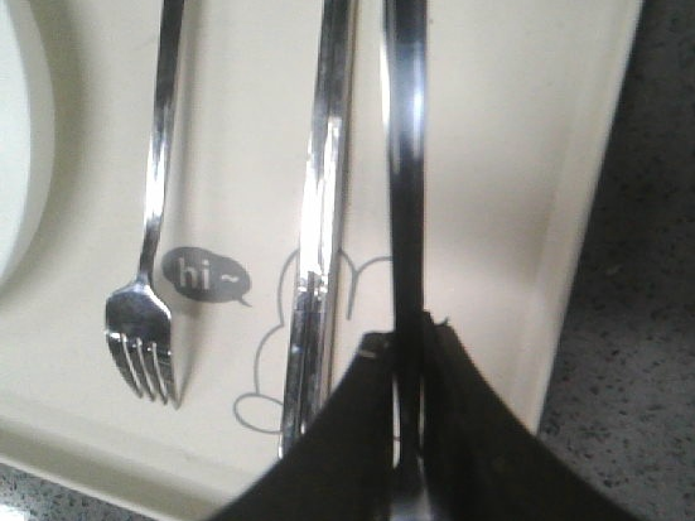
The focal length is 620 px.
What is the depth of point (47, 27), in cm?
20.2
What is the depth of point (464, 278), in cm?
18.8
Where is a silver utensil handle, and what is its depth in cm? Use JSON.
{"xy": [307, 366], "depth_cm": 20.6}
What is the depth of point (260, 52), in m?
0.19
